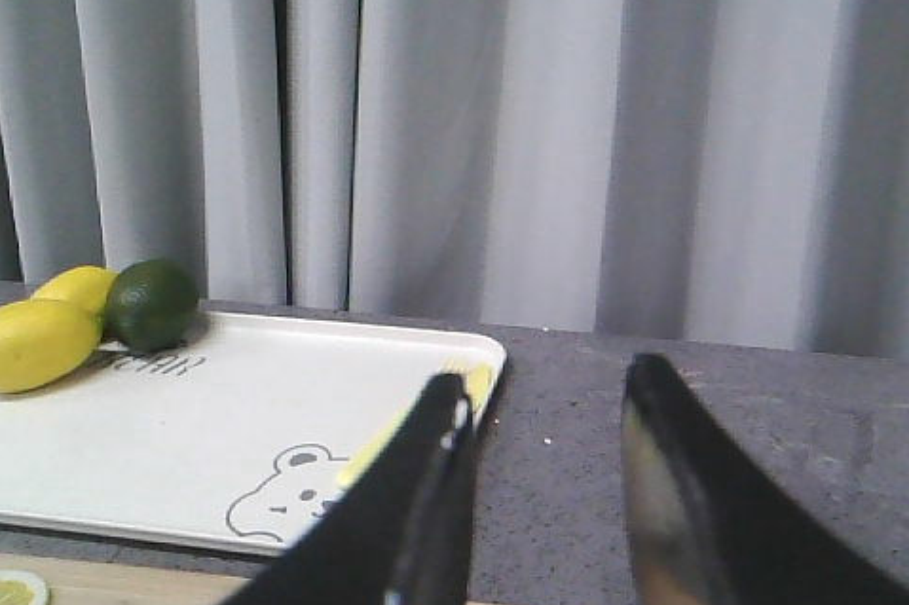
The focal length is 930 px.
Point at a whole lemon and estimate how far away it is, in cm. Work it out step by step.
Pixel: (33, 342)
Endpoints: (19, 303), (38, 386)
Span in the image = √((38 − 19)² + (386 − 303)²) = 85 px
Real span ≈ 6.0 cm
Distance from the camera = focal length × real span ÷ span in the image = 930 × 6.0 ÷ 85 = 65.6 cm
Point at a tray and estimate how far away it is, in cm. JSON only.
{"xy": [213, 442], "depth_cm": 61.5}
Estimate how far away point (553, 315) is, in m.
0.82
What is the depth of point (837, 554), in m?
0.07
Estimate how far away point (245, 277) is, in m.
0.82
